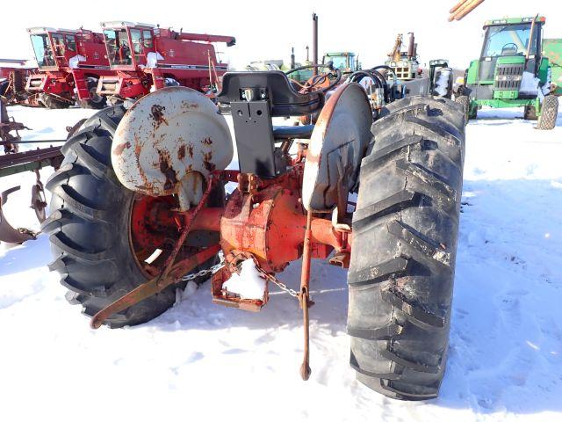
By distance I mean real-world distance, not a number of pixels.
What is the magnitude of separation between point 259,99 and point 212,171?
2.25 ft

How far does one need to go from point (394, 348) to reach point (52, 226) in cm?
193

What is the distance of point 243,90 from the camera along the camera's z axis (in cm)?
225

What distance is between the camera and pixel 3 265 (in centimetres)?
372

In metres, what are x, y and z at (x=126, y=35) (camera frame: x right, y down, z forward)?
(-6.28, -7.09, 16.33)

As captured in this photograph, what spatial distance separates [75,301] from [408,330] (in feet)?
6.32

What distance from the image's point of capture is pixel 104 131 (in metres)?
2.44

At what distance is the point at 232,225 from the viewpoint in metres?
2.45

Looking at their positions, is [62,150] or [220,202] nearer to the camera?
[62,150]

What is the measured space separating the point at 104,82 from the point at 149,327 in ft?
53.2

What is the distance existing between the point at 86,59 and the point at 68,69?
0.92 meters

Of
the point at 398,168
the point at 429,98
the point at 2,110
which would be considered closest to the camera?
the point at 398,168

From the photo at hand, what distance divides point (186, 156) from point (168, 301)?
3.45 ft

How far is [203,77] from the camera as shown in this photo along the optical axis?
1961cm

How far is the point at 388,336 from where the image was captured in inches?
64.8

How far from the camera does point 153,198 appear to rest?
2795 millimetres

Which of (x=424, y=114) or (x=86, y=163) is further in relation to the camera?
(x=86, y=163)

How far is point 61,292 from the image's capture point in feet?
10.5

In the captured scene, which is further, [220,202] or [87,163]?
[220,202]

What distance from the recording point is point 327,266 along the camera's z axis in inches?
134

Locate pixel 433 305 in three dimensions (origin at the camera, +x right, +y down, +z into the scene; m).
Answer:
(0.61, 0.38, 1.61)

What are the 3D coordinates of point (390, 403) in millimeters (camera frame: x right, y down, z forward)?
(539, 945, 1986)

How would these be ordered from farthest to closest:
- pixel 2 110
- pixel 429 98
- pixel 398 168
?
pixel 2 110 → pixel 429 98 → pixel 398 168
